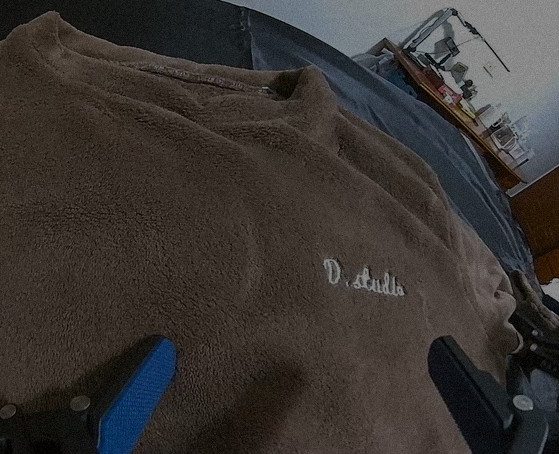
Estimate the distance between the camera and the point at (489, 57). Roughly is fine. 149 cm
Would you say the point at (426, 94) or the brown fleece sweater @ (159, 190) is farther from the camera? the point at (426, 94)
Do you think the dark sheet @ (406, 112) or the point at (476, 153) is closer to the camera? the dark sheet @ (406, 112)
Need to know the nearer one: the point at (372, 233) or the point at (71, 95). the point at (71, 95)
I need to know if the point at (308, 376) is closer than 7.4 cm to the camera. no
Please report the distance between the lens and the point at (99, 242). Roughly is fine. 11 cm
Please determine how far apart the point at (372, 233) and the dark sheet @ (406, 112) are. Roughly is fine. 31 cm
